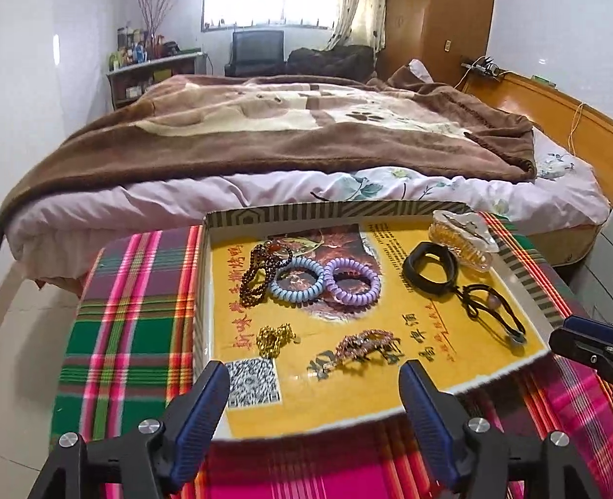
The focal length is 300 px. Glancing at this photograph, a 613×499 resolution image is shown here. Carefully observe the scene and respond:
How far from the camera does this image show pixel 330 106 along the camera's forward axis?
1094 millimetres

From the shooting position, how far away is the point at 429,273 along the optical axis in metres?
0.29

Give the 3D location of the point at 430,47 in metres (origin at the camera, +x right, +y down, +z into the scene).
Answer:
(0.810, -1.401, 1.588)

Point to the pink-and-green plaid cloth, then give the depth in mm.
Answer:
[123, 334], 220 mm

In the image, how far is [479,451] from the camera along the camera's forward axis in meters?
0.06

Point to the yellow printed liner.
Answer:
(226,295)

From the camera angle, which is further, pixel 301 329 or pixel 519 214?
pixel 519 214

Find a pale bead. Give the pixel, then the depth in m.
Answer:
(491, 302), 0.256 m

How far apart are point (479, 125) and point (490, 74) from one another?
76.3 cm

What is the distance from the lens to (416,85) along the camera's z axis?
1589 mm

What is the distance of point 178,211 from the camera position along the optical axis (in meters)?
0.50

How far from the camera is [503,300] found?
244 millimetres

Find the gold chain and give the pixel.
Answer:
[274,338]

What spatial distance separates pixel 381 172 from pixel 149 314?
51.2 centimetres

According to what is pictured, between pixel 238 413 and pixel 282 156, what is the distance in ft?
1.73

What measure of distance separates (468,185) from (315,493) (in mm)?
675

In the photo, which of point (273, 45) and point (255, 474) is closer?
point (255, 474)

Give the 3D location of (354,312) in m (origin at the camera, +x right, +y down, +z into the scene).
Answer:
(0.041, 0.053, 0.249)

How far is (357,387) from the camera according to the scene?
0.20 metres

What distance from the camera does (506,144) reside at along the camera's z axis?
3.059ft

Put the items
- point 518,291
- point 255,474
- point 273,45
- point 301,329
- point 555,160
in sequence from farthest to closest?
1. point 273,45
2. point 555,160
3. point 518,291
4. point 301,329
5. point 255,474
